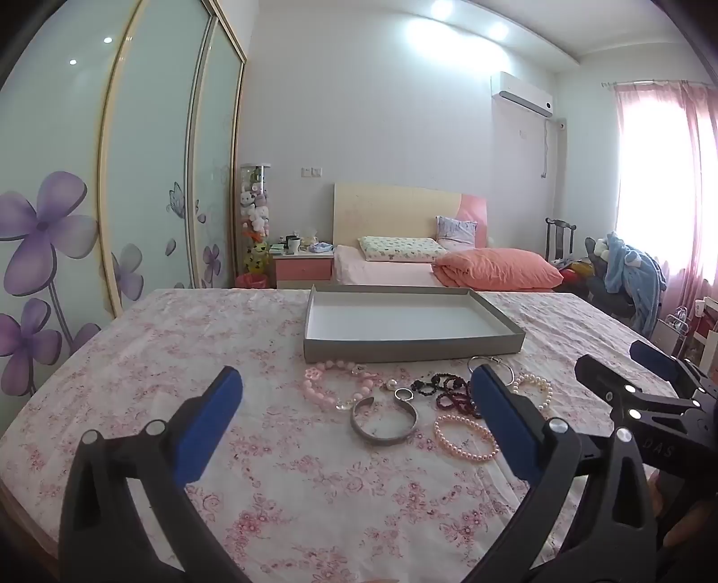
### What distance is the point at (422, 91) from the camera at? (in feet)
6.7 feet.

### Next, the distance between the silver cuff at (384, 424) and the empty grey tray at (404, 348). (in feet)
0.4 feet.

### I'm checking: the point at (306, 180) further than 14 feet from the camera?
Nope.

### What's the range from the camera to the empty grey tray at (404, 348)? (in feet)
1.1 feet.

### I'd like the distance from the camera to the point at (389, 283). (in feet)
5.2 feet.

